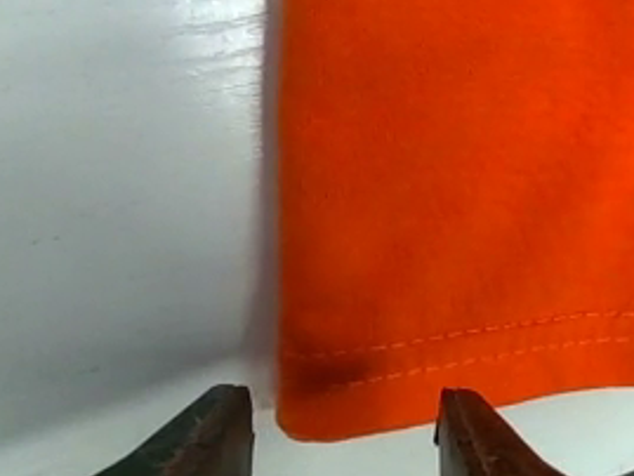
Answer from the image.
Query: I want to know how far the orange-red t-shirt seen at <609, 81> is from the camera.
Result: About 16.1 cm from the camera.
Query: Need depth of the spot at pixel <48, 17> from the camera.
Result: Looks like 12.9 cm.
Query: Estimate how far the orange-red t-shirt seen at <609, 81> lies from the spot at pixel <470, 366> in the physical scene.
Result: Around 5.8 cm.
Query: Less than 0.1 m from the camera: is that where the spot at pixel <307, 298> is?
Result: No.
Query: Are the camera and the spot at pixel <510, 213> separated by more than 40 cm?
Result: No.
